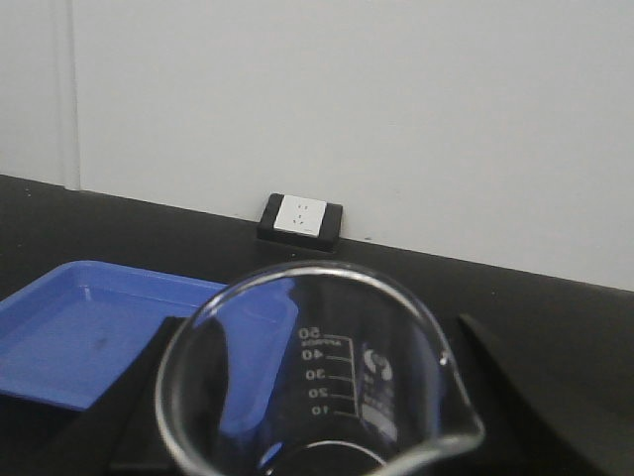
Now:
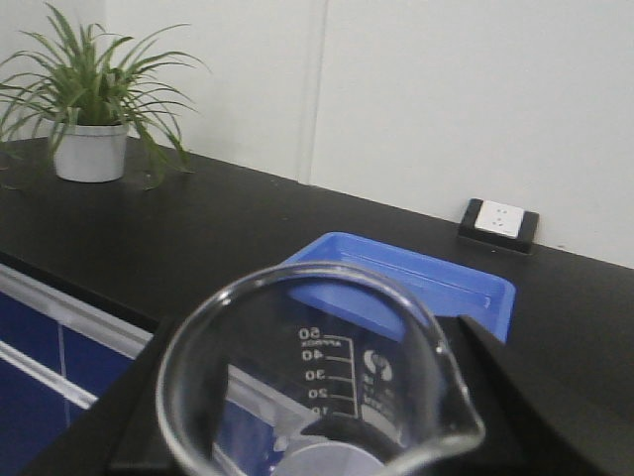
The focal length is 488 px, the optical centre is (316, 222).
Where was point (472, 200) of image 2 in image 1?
[271, 196]
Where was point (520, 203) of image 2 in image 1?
[322, 196]
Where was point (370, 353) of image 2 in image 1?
moved
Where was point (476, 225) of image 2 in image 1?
[276, 226]
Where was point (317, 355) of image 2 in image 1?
moved
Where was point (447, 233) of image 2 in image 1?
[244, 238]
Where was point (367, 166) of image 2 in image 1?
[148, 162]
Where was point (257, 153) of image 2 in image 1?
[6, 154]
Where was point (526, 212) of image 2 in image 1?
[328, 205]
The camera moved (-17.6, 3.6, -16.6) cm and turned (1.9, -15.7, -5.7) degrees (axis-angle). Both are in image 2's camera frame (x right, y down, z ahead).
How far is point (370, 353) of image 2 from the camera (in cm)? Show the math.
Match in image 1: it moved, so can't triangulate
Depth ≈ 11.4 cm
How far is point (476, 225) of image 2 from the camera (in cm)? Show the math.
Match in image 1: (276, 226)
Lens distortion: small
Without the rotation = (276, 226) rotated by (-1.9, 15.7, 5.7) degrees = (410, 245)
Shift in x = 410 - 476 = -66 px
Pixels from centre = 410 - 316 = 94 px
Depth = (focal length · move right - pixels from centre · move ahead) / shift = (488 · (-17.6) - 94 · (-16.6)) / (-66) = (-8588.8 - (-1560.4)) / (-66) = -7028.4 / (-66) = 106.5 cm
